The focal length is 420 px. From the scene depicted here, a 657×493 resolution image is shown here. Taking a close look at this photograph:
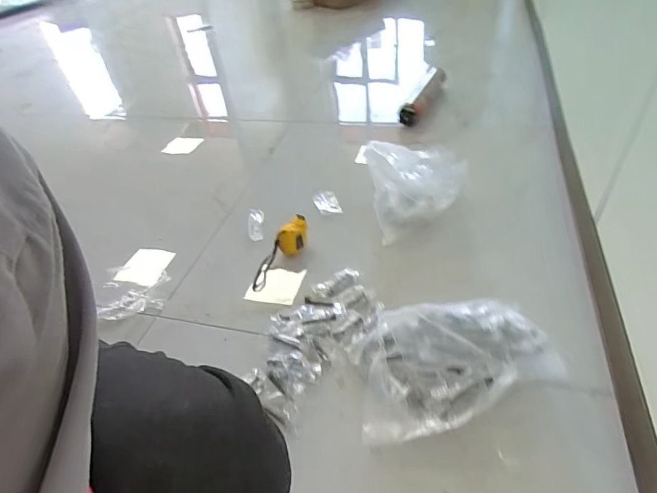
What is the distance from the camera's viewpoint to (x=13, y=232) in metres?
0.143

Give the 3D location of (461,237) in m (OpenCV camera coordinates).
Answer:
(0.280, -0.019, 0.878)

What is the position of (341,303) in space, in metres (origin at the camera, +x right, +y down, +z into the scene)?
(0.024, 0.104, 0.761)

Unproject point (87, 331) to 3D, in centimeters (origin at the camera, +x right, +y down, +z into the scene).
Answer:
(-11.6, 4.1, 20.1)

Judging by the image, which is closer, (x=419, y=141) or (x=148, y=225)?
(x=148, y=225)

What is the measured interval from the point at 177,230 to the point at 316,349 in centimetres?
51.0

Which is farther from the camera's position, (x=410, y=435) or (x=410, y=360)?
(x=410, y=360)

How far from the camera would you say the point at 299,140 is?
134.6 centimetres

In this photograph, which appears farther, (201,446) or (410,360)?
(410,360)

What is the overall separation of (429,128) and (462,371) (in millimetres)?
871

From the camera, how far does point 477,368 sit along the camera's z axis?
61.1cm

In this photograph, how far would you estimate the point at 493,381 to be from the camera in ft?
1.882

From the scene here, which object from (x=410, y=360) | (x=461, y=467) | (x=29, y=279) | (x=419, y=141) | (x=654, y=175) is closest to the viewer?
(x=29, y=279)

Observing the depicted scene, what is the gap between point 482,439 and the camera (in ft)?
1.803

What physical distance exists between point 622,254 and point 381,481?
0.631 m

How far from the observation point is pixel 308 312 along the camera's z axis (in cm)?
76.2

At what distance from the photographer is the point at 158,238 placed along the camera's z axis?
1.003 metres

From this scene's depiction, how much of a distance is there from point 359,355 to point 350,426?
12.0 cm

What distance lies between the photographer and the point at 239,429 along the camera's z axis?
0.253 meters

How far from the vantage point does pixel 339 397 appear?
2.062ft

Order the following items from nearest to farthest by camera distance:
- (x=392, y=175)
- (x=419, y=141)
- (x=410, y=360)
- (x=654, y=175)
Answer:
(x=410, y=360)
(x=654, y=175)
(x=392, y=175)
(x=419, y=141)

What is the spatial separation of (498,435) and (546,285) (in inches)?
15.15

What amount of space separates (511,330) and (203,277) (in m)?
0.628
